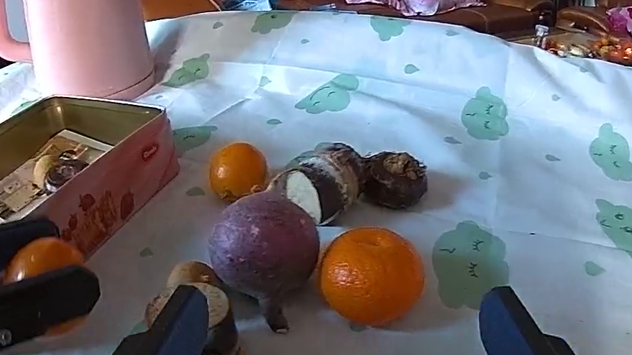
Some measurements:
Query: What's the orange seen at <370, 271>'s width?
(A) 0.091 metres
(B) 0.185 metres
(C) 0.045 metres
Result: C
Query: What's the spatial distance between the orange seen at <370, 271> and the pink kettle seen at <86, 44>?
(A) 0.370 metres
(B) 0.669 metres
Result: A
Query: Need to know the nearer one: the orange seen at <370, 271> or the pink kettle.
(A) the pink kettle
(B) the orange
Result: B
